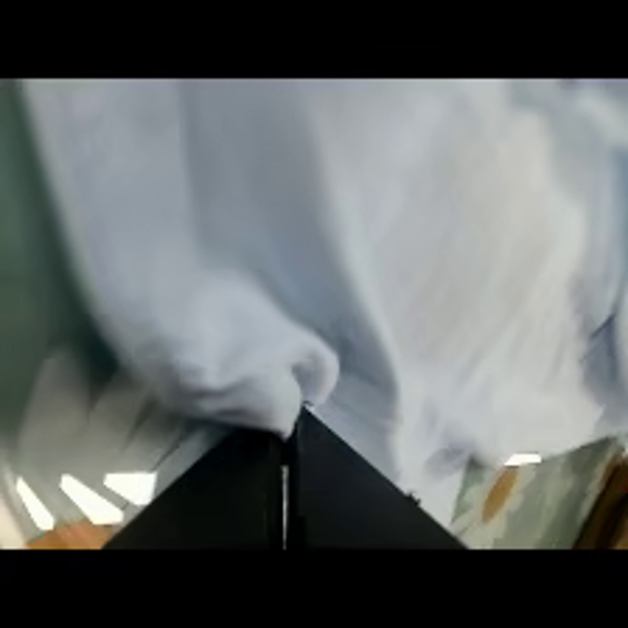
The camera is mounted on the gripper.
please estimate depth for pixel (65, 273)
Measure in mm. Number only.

130

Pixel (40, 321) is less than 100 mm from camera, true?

no

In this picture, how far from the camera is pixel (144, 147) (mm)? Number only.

132

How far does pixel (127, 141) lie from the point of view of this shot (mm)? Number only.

129

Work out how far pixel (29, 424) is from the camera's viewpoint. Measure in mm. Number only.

139

